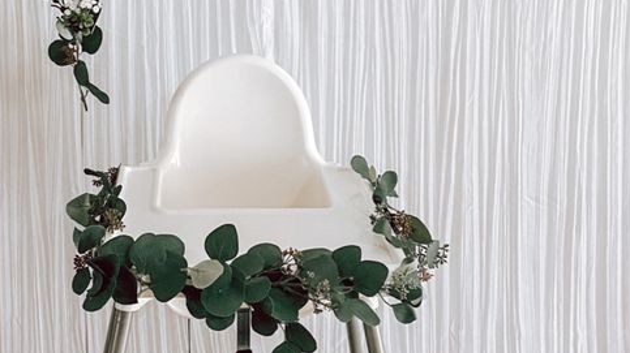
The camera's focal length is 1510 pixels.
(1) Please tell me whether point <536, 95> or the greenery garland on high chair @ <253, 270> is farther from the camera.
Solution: point <536, 95>
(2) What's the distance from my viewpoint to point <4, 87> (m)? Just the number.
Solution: 3.37
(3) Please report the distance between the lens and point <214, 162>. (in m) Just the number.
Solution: 3.11
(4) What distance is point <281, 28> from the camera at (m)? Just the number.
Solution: 3.36
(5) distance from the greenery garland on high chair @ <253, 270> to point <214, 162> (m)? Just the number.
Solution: 0.53
